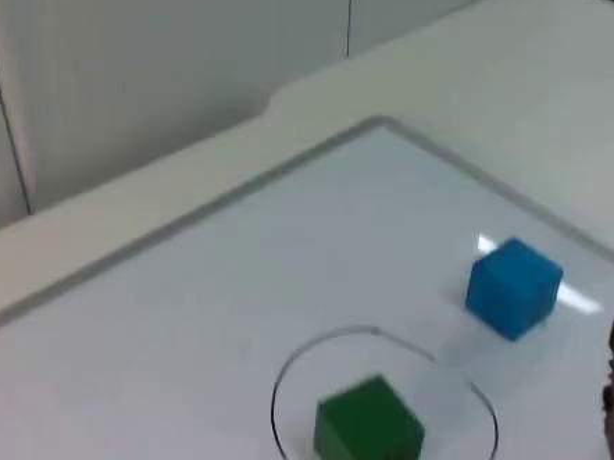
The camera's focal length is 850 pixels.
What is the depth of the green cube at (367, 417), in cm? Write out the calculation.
True span ≈ 6.1 cm
Endpoints: (317, 417), (416, 417)
Span in the image = 416 - 317 = 99 px
Distance = focal length × true span / span in the image = 850 × 6.1 / 99 = 52.4 cm
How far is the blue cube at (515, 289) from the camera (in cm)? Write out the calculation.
True span ≈ 6.8 cm
Endpoints: (477, 261), (547, 313)
Span in the image = √((547 - 477)² + (313 - 261)²) = 87 px
Distance = focal length × true span / span in the image = 850 × 6.8 / 87 = 66.4 cm
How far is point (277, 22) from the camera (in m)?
0.891
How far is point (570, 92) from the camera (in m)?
0.934
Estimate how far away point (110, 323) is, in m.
0.637
